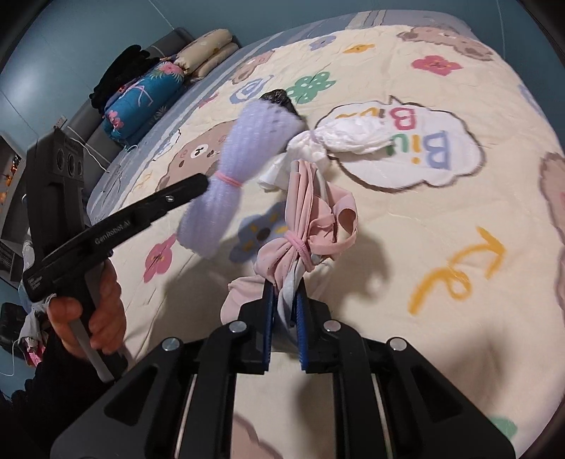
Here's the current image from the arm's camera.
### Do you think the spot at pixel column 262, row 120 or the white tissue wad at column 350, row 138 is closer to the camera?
The spot at pixel column 262, row 120.

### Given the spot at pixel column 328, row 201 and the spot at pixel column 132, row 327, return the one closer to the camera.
The spot at pixel column 328, row 201.

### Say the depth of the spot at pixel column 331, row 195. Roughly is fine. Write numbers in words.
Twelve centimetres.

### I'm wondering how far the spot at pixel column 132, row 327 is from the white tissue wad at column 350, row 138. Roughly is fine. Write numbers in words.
Thirty-five centimetres.

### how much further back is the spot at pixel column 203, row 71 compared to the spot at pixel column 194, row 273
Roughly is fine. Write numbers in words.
Ninety-eight centimetres.

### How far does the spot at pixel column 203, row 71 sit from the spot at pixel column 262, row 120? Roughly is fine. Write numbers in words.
One hundred sixty centimetres.

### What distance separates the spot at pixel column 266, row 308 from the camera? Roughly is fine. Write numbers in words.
Nine centimetres.

